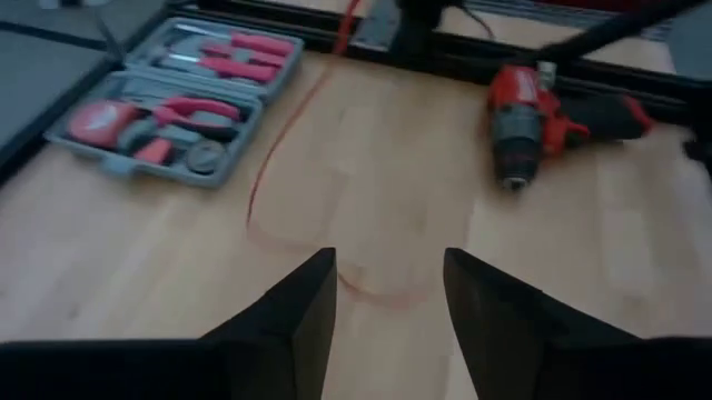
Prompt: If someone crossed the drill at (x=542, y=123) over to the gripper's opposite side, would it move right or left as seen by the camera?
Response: Left

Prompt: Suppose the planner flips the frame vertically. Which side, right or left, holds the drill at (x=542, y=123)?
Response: Right

